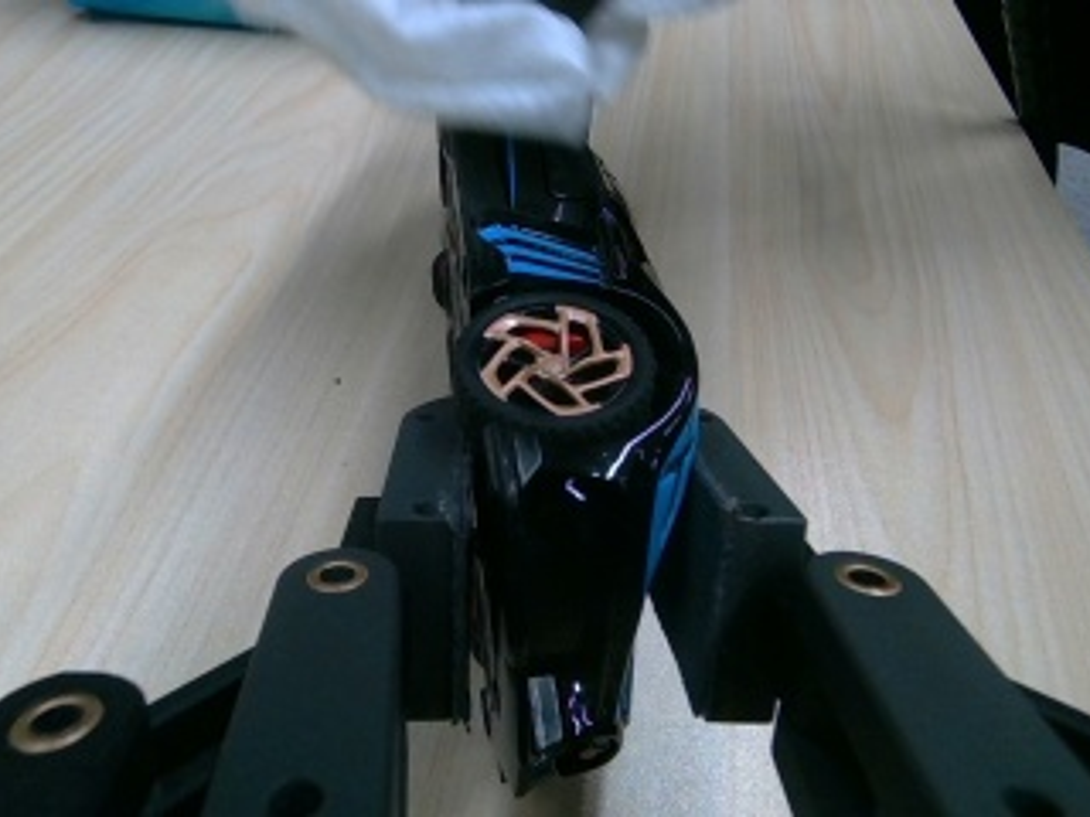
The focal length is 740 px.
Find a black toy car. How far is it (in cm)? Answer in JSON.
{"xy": [573, 352], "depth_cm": 7.0}
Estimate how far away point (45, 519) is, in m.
0.14
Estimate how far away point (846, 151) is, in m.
0.25
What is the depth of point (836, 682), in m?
0.06
